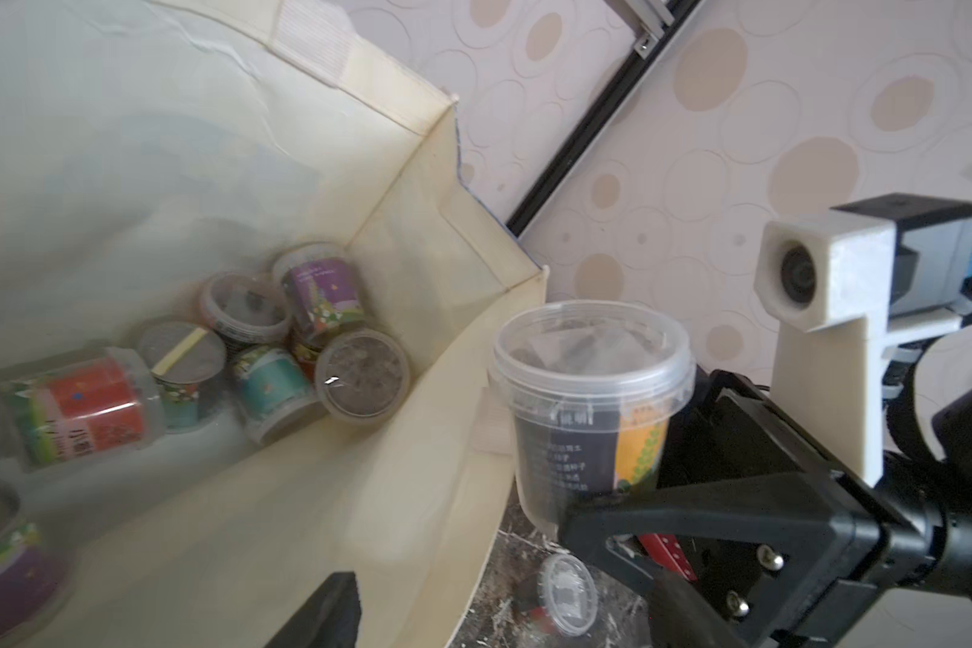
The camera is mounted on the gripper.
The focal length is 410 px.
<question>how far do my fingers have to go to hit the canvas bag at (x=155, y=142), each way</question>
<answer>Left by 18.8 cm; up by 8.9 cm; forward by 18.3 cm.</answer>
